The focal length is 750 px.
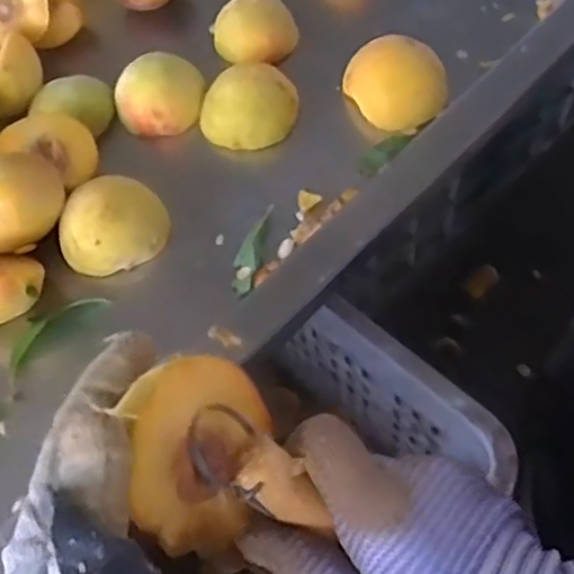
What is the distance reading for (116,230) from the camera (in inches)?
17.88

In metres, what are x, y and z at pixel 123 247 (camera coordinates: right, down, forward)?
(-0.099, -0.025, 0.458)

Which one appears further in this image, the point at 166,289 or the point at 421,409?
the point at 421,409

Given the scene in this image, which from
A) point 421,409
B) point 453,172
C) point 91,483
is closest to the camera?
point 91,483

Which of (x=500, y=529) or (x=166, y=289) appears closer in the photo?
(x=500, y=529)

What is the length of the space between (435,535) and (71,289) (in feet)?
0.971

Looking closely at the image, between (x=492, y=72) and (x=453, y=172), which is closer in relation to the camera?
(x=492, y=72)

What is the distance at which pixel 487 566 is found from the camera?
0.281 metres

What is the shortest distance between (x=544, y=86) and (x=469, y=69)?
0.394 m

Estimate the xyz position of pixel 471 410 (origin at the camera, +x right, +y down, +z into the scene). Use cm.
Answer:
(12.8, 8.5, 52.8)

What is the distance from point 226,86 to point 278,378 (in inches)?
15.43

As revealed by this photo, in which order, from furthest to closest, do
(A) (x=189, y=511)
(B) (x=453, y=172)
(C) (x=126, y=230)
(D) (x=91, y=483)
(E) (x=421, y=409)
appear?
1. (B) (x=453, y=172)
2. (E) (x=421, y=409)
3. (C) (x=126, y=230)
4. (A) (x=189, y=511)
5. (D) (x=91, y=483)

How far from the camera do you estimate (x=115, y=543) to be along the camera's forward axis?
25.7 cm

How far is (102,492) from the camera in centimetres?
25.9

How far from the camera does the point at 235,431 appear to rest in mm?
308

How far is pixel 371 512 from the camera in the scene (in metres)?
0.279

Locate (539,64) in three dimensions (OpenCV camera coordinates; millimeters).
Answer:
(153, -134, 441)

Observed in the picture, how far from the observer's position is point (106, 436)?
262mm

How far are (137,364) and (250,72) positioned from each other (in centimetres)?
24.7

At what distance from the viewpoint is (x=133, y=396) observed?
0.282m

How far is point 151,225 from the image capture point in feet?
1.529

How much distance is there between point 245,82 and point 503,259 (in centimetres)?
49.7

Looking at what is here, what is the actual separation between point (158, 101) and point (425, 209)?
41.8 cm
